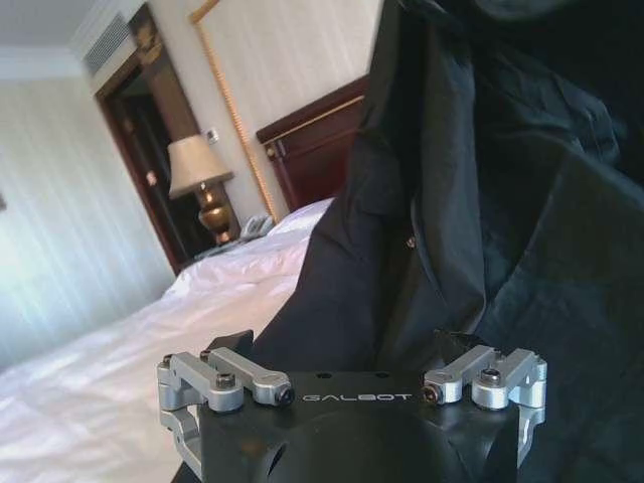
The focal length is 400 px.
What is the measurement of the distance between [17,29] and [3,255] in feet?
5.37

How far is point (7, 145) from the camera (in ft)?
9.70

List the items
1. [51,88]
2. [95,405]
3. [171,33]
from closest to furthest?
[95,405] → [171,33] → [51,88]

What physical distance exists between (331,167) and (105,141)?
2.41 metres

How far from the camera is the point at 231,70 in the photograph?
2441 mm

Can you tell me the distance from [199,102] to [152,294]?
183.7cm

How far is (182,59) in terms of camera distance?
104.46 inches

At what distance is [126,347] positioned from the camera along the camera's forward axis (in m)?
1.03

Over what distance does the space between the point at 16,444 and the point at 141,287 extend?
10.095ft

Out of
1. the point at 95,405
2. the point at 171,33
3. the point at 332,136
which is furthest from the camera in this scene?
the point at 171,33

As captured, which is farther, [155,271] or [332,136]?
[155,271]

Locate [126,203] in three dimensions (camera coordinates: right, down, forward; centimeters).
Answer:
(-178.4, -38.8, 355.5)

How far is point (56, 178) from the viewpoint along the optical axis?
3.17 m

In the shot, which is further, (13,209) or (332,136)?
(13,209)

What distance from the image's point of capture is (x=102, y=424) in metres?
0.64

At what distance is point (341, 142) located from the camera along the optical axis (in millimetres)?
2114

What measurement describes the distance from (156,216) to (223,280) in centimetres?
253.5

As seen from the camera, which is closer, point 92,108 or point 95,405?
point 95,405

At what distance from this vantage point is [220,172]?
2559 mm

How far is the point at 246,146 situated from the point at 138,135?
5.184 ft

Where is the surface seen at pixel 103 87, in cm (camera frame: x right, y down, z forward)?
(-186.9, -135.1, 331.9)

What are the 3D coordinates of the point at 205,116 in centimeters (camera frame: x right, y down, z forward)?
(-81.8, -90.3, 273.0)

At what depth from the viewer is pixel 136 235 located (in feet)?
11.73
